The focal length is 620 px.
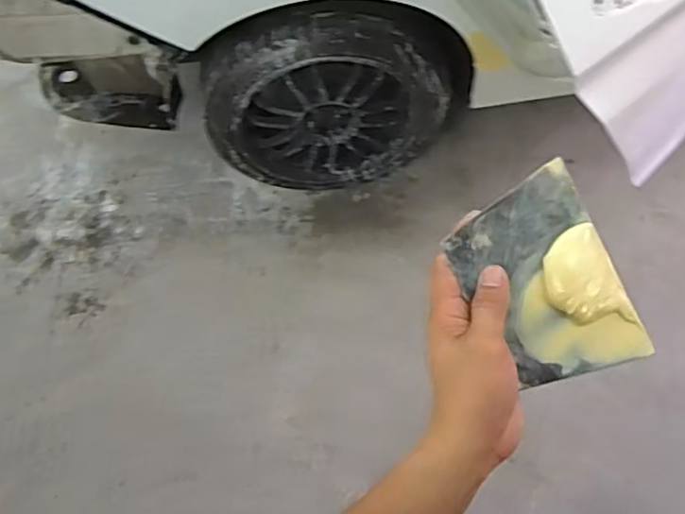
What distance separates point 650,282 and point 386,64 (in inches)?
37.13

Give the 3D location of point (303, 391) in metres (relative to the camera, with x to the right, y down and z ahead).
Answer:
(-0.102, 0.356, 1.634)

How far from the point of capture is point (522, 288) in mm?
420

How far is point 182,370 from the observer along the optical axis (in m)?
1.701

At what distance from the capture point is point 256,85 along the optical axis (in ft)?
4.638

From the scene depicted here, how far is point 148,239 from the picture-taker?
1.788 m

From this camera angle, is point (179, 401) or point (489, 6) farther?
point (179, 401)

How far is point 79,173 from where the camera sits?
205.0 cm

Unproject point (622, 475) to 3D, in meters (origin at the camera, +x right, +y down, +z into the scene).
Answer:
(0.663, 0.519, 1.465)

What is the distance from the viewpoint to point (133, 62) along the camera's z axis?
155.0 centimetres

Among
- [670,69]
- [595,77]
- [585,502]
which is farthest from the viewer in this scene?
[585,502]

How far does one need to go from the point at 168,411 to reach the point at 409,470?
139.6 cm

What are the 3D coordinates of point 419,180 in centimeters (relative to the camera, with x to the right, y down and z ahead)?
(23.0, -22.6, 183.5)

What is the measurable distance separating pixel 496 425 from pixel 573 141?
1507 mm

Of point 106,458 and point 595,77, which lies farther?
point 106,458

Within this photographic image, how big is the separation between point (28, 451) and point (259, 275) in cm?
74.9

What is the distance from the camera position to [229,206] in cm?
181.9

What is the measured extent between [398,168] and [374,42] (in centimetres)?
53.1

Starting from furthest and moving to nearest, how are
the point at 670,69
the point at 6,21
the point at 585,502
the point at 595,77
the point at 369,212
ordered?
the point at 369,212
the point at 585,502
the point at 6,21
the point at 670,69
the point at 595,77

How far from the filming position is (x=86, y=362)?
1.711 metres

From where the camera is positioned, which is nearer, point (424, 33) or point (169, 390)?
point (424, 33)

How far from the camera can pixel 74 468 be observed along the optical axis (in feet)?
5.304

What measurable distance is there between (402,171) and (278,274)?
0.481 metres
